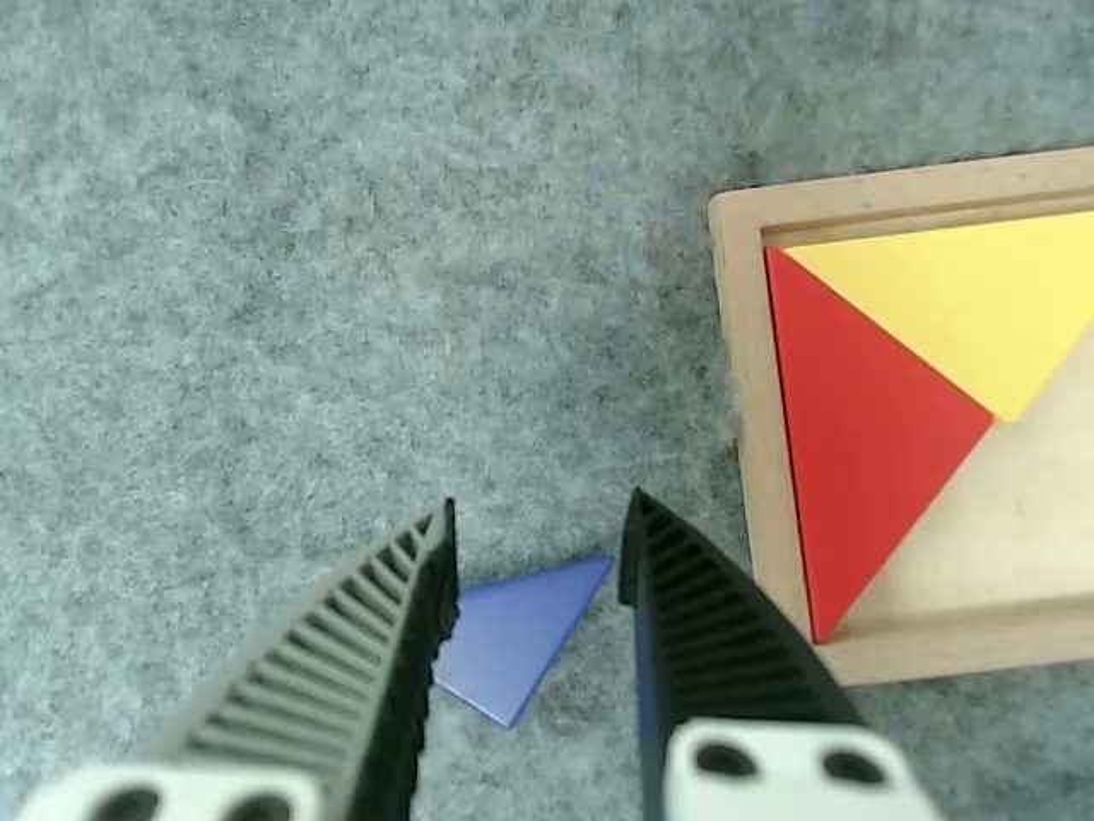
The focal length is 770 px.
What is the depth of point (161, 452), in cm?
19.2
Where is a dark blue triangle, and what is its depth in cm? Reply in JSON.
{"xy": [515, 631], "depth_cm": 17.6}
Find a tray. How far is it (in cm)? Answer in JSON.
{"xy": [741, 342], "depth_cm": 18.2}
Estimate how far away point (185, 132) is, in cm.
18.9
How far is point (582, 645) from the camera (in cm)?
18.7
